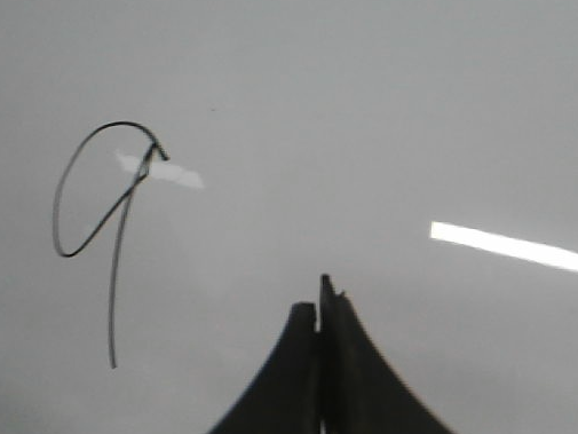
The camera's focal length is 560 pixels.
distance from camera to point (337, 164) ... 37.2 centimeters
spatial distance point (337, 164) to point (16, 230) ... 25.8 centimeters
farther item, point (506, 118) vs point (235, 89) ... point (235, 89)
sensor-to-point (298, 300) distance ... 37.3 centimeters
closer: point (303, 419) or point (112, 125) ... point (303, 419)
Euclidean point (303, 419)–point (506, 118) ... 31.1 centimeters
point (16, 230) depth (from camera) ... 45.0 centimeters
